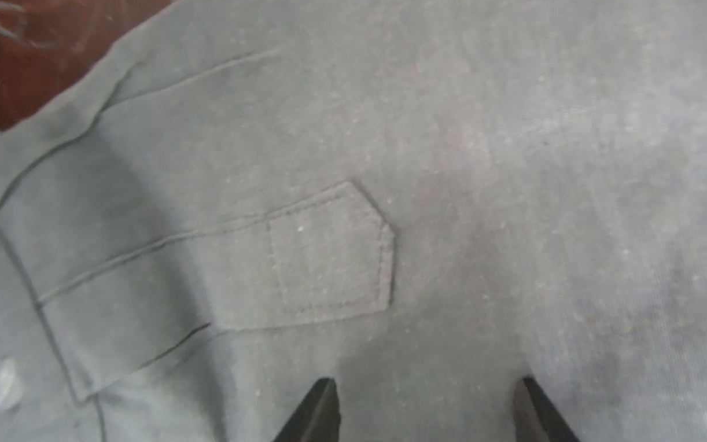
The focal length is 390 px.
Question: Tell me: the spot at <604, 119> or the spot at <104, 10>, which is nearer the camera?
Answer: The spot at <604, 119>.

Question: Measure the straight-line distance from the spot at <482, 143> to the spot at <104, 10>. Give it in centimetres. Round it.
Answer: 11 centimeters.

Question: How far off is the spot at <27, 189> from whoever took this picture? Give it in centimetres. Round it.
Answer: 13 centimeters.

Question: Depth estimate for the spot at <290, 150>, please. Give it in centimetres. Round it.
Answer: 10 centimeters.

